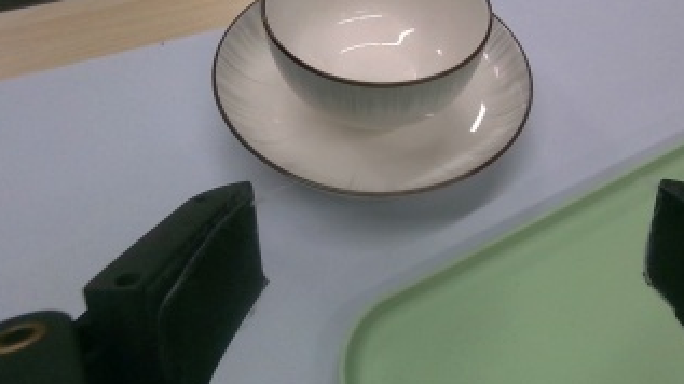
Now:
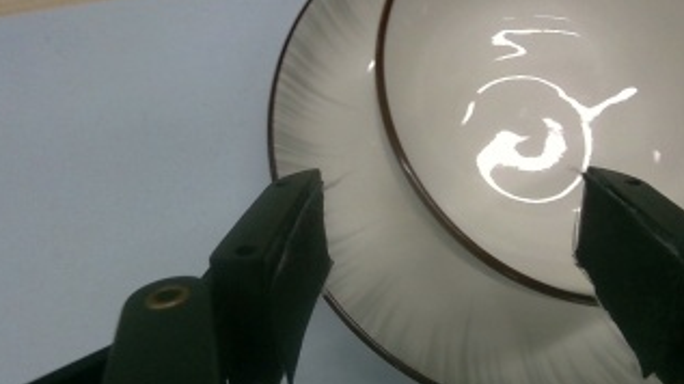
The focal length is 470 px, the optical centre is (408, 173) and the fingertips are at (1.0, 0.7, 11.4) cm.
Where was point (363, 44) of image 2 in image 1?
[268, 49]
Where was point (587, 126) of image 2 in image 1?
[398, 52]
